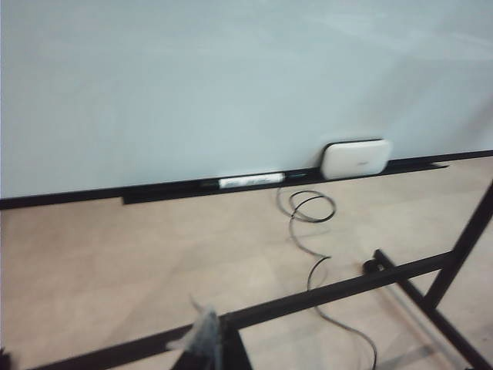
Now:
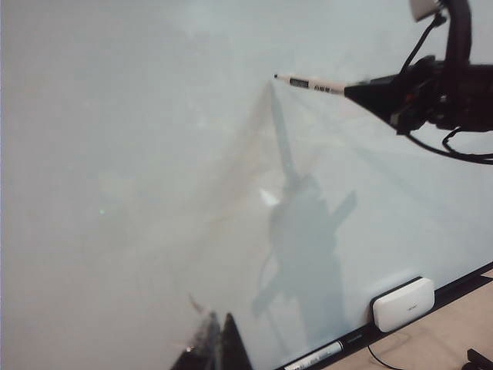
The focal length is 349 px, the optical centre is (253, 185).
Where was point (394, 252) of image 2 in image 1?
[366, 101]
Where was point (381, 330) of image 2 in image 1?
[325, 175]
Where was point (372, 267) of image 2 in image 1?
[340, 109]
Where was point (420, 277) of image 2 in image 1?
[380, 139]
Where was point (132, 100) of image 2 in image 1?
out of view
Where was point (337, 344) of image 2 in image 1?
[279, 175]
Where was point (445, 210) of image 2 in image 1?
[432, 76]
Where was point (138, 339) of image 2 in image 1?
[58, 81]
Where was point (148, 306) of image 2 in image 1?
[78, 41]
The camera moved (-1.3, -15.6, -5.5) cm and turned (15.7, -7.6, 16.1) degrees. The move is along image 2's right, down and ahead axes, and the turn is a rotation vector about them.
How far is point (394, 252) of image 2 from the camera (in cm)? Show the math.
Same point in image 1: (366, 101)
Lens distortion: small
Corrected for the turn = (366, 101) rotated by (-15.7, 7.6, -16.1) degrees = (398, 161)
Disparity in y = 161 − 252 = -91 px
Pixels from centre = 161 − 185 = -24 px
Depth = (focal length × move down − pixels from centre × move ahead) ÷ disparity = (349 × (-15.6) − (-24) × (-5.5)) ÷ (-91) = (-5444.4 − 132) ÷ (-91) = -5576.4 ÷ (-91) = 61.3 cm
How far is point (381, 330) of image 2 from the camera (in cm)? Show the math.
Same point in image 1: (325, 175)
Lens distortion: small
Corrected for the turn = (325, 175) rotated by (-15.7, 7.6, -16.1) degrees = (385, 245)
Disparity in y = 245 − 330 = -85 px
Pixels from centre = 245 − 185 = 60 px
Depth = (focal length × move down − pixels from centre × move ahead) ÷ disparity = (349 × (-15.6) − 60 × (-5.5)) ÷ (-85) = (-5444.4 − (-330)) ÷ (-85) = -5114.4 ÷ (-85) = 60.2 cm
